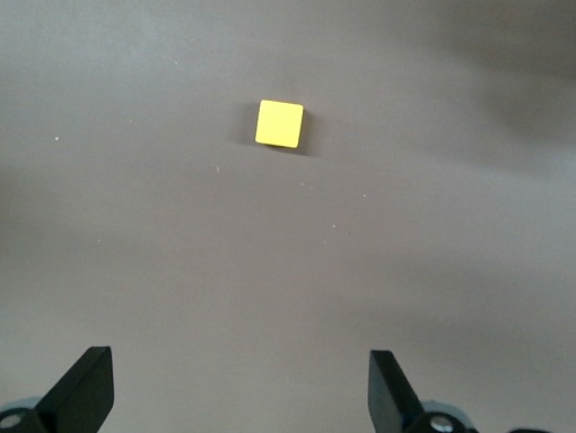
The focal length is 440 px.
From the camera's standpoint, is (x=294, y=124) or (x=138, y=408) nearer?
(x=294, y=124)

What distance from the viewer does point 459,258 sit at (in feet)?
1.864

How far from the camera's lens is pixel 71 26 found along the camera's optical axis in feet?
1.750

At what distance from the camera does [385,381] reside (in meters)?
0.128

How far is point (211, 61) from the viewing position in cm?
53.4

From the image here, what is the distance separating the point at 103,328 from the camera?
615mm

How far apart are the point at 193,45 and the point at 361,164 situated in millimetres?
256

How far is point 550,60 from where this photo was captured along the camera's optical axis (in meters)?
0.515

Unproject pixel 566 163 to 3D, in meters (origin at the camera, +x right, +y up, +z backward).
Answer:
(0.339, 0.065, -0.537)

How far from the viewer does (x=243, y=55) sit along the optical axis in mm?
531

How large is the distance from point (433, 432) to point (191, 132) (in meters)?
0.501

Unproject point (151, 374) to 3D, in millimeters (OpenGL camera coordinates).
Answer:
(-196, -227, -626)

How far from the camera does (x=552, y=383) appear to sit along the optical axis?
0.596m

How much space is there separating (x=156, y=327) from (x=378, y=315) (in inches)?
12.06

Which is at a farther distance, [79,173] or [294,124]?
[79,173]

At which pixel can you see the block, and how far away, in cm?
(280, 123), 50.9 cm

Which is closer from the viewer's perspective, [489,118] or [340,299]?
[489,118]

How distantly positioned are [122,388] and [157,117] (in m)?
0.393
